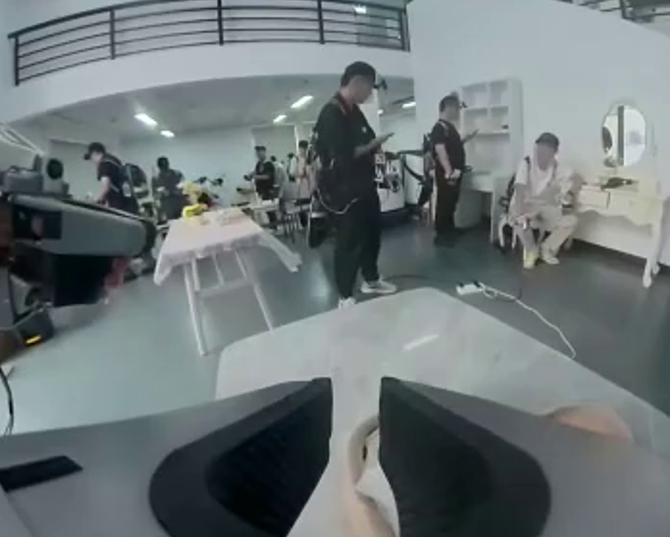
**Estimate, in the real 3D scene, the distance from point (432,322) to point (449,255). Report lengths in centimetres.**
~239 centimetres

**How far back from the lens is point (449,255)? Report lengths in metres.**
Roughly 2.88 metres.

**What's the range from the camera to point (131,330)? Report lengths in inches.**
I'd say 85 inches.

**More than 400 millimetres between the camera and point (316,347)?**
Yep

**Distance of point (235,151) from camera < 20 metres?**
Yep

